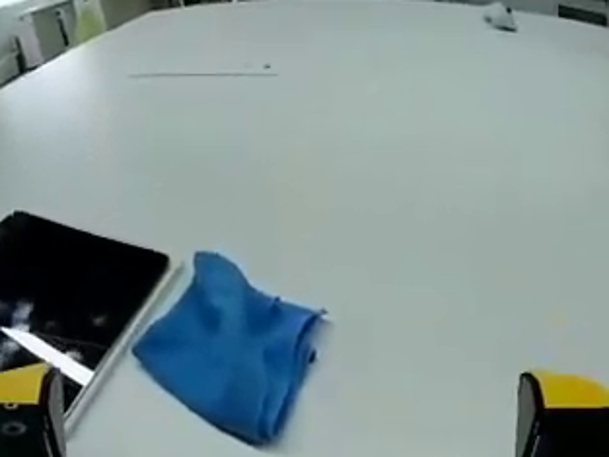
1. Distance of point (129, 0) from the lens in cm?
322.1 centimeters
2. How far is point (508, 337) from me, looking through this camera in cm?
22.4 centimeters
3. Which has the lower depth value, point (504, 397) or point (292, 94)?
point (504, 397)
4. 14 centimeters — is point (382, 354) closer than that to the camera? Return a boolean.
false
